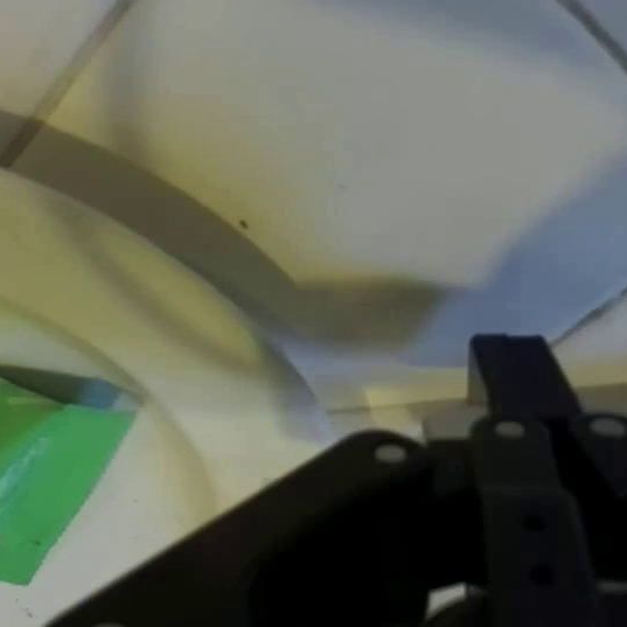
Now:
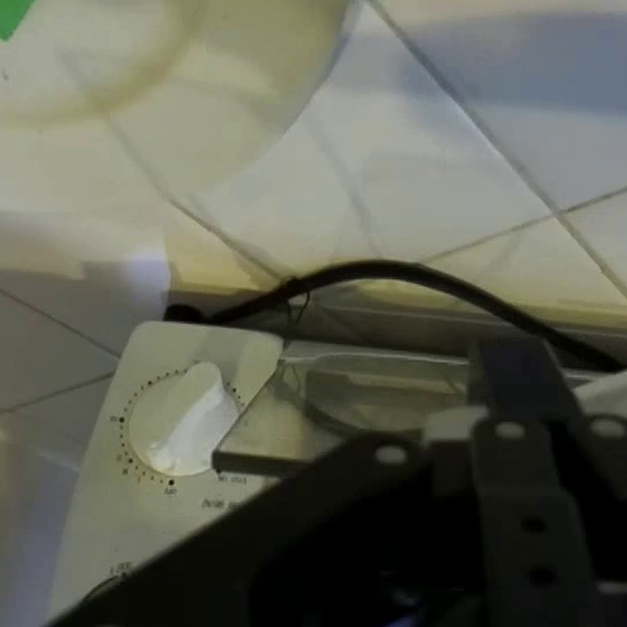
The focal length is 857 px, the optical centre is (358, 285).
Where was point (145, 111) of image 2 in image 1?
out of view
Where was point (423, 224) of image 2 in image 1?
out of view
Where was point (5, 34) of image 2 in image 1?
[25, 584]
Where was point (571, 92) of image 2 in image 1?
hidden
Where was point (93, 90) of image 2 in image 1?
hidden
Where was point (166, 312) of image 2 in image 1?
out of view
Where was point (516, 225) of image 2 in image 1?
out of view
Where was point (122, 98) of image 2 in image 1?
hidden
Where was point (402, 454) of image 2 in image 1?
on the gripper
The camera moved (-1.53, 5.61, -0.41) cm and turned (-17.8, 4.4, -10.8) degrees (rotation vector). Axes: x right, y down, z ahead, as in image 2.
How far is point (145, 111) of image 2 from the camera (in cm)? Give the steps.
Same point in image 1: out of view, so can't triangulate
Estimated depth ≈ 24.1 cm
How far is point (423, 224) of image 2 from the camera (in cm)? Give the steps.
Same point in image 1: out of view, so can't triangulate
Estimated depth ≈ 29.8 cm
